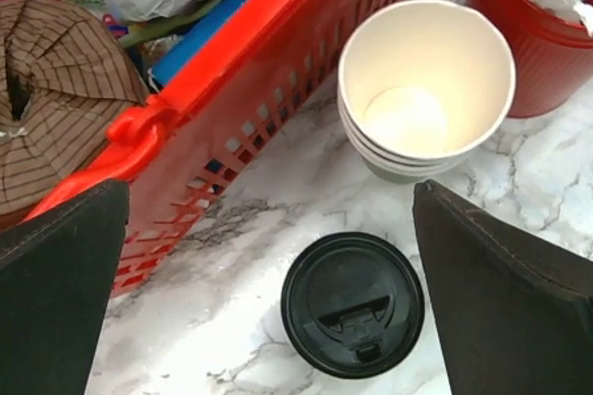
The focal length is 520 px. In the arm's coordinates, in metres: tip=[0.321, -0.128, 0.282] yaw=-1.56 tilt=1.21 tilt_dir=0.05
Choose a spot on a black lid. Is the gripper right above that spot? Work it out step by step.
Black lid: at (354, 301)
Spot straight below the gripper: (320, 257)
Error right in the image ≈ 0.022 m
Error up in the image ≈ -0.029 m
Image right, in the arm's axes = (cos(yaw), sin(yaw)) = (cos(-1.56), sin(-1.56)) = (0.011, -1.000)
Image up, in the arm's axes = (-sin(yaw), cos(yaw)) = (1.000, 0.011)
Move = error right * image right + error up * image up = 0.022 * (0.011, -1.000) + (-0.029) * (1.000, 0.011) = (-0.029, -0.022) m
New position = tip + move = (0.321, -0.128) + (-0.029, -0.022) = (0.292, -0.150) m
Length of the move = sqrt((-0.029)^2 + (-0.022)^2) = 0.036 m
Lined up (within 0.02 m)? 0.036 >= 0.02, so no
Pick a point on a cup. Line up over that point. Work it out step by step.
Cup: at (426, 78)
Spot straight below the gripper: (320, 257)
Error right in the image ≈ 0.073 m
Error up in the image ≈ 0.101 m
Image right, in the arm's axes = (cos(yaw), sin(yaw)) = (cos(-1.56), sin(-1.56)) = (0.011, -1.000)
Image up, in the arm's axes = (-sin(yaw), cos(yaw)) = (1.000, 0.011)
Move = error right * image right + error up * image up = 0.073 * (0.011, -1.000) + 0.101 * (1.000, 0.011) = (0.102, -0.072) m
New position = tip + move = (0.321, -0.128) + (0.102, -0.072) = (0.423, -0.200) m
Length of the move = sqrt(0.102^2 + (-0.072)^2) = 0.125 m
Already lined up (within 0.02 m)? 0.125 >= 0.02, so no
